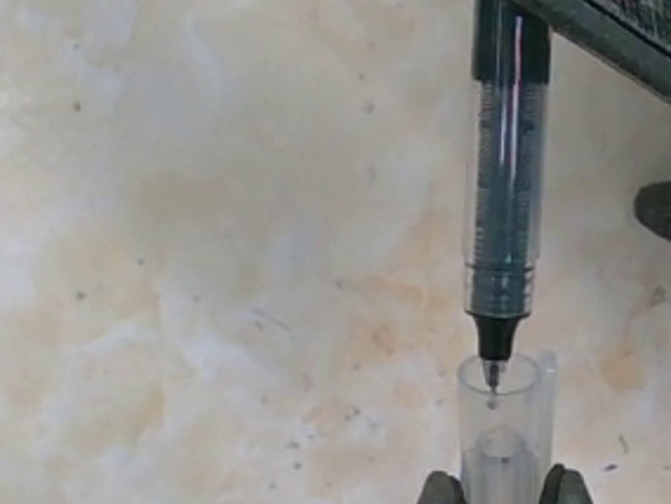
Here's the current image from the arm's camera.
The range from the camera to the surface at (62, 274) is twenty-nine centimetres.
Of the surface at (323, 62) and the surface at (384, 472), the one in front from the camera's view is the surface at (323, 62).
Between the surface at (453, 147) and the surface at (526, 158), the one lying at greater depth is the surface at (453, 147).
